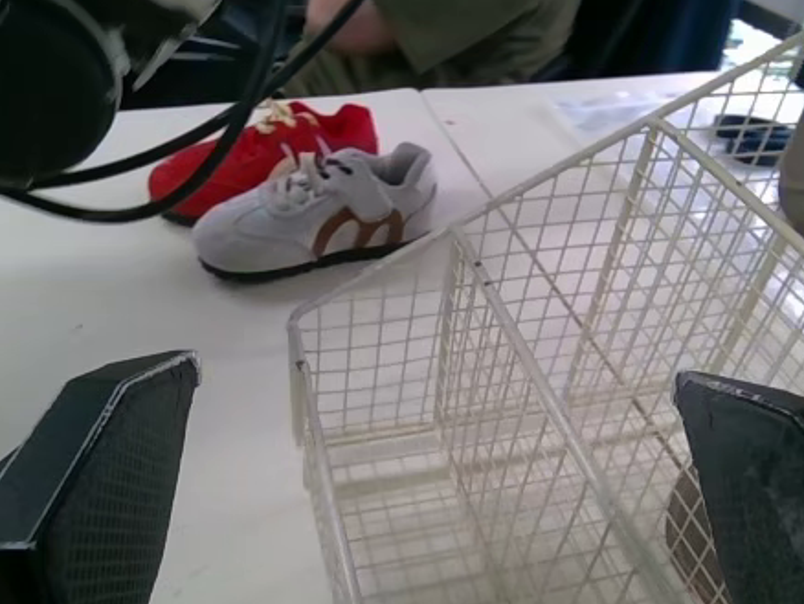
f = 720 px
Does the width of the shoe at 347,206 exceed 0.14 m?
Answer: No.
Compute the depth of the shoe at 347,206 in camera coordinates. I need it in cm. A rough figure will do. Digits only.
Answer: 45
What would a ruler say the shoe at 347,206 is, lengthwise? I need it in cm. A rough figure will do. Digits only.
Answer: 17
